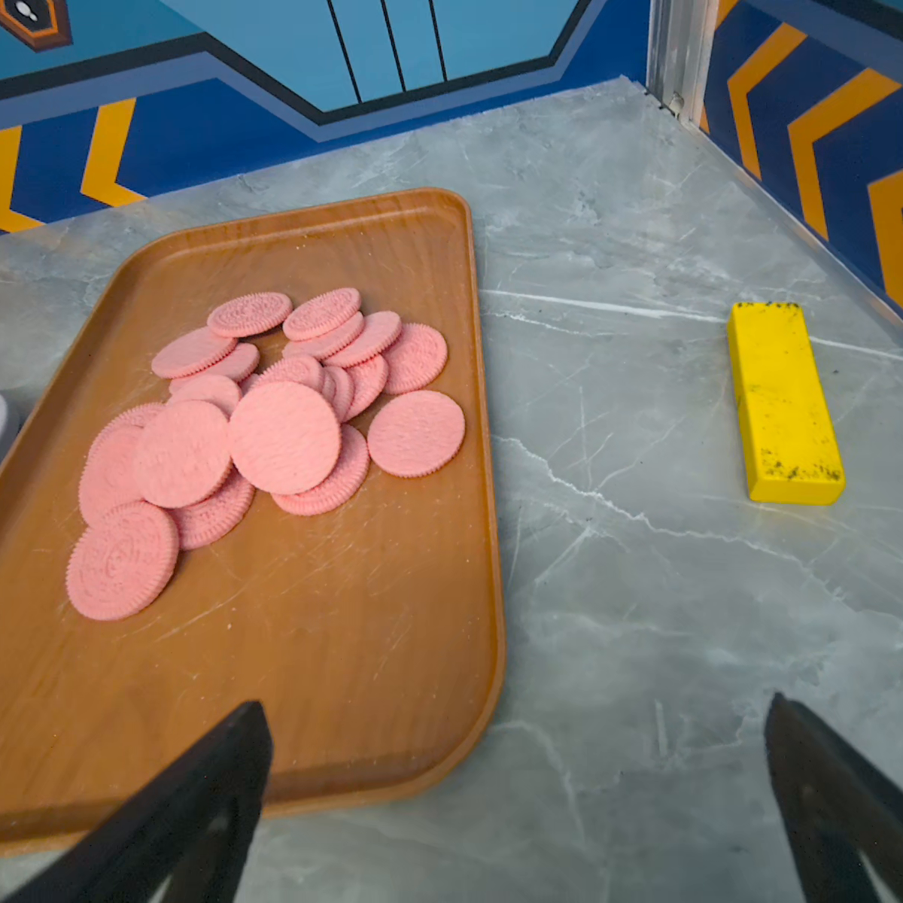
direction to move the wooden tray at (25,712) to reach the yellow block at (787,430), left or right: right
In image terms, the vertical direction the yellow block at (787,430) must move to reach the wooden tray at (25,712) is down.
